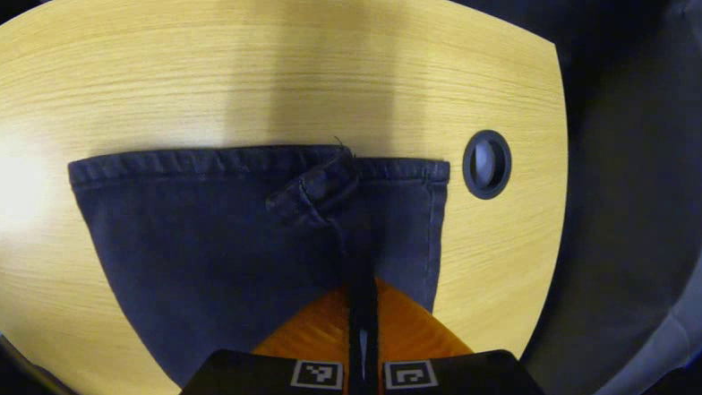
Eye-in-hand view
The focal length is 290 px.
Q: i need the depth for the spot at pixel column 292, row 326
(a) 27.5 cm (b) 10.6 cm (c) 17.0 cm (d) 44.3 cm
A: (b)
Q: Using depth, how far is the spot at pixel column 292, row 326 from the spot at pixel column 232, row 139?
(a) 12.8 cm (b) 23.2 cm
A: (a)
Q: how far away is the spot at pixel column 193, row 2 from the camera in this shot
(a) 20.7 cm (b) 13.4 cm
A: (b)
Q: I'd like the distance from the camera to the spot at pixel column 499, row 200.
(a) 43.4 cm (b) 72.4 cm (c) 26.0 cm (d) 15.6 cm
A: (c)
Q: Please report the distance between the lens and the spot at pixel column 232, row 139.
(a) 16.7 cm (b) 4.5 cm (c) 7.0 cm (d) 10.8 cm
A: (a)
